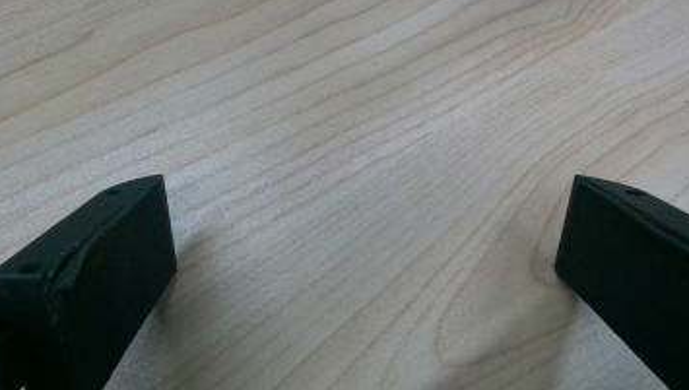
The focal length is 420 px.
From this vantage point, how far off is the spot at pixel [156, 129] (mm)? A rough figure will do.
92 mm
How far from the spot at pixel [187, 340] is the spot at pixel [8, 239] (mm)? A rough figure will do.
42 mm
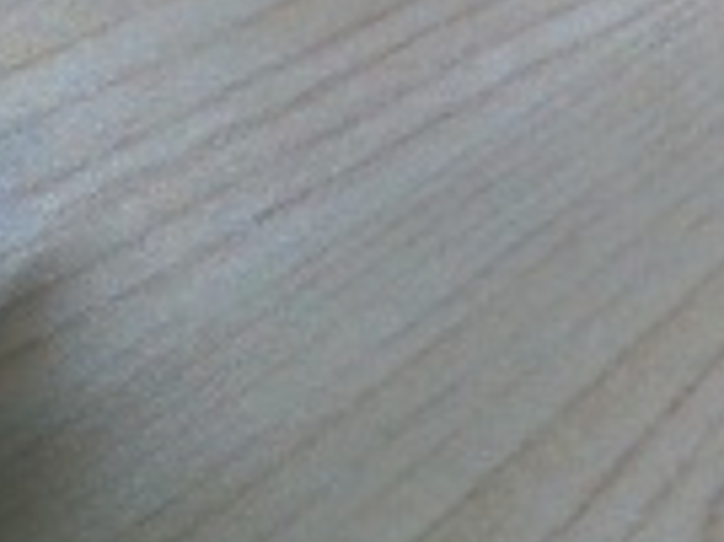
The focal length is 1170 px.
From this vantage point, how far off is the spot at pixel [426, 45] (mm)? A rough figure will do.
89 mm
How far from the spot at pixel [458, 308] is the spot at pixel [442, 93] (mm)? A rough figure will do.
17 mm
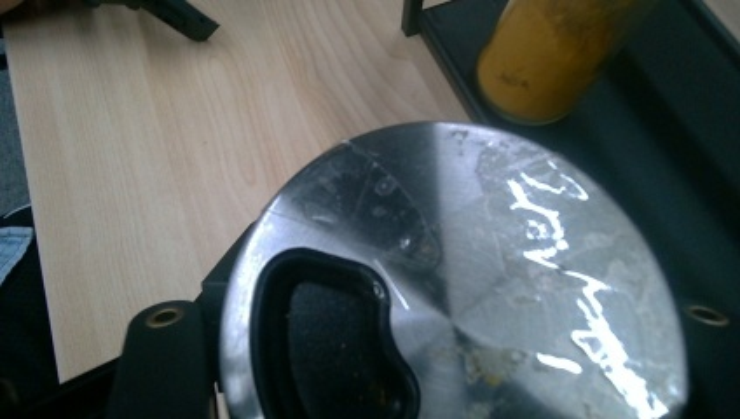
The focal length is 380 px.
From this vantage point, how far off is the spot at pixel [719, 259] (mm)? A rough figure will do.
231 mm
How far from the spot at pixel [728, 222] is the spot at pixel [576, 151] (mm)? A rough figure will do.
103 mm
